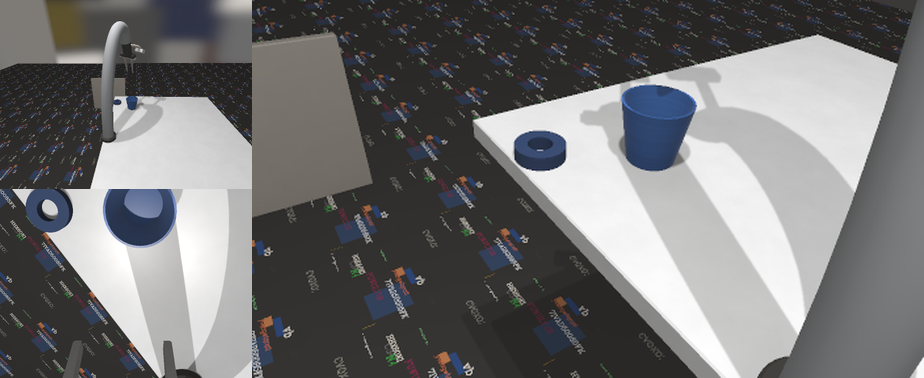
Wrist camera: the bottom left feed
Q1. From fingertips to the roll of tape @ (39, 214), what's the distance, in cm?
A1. 32.9cm

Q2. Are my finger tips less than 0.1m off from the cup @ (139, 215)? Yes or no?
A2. no

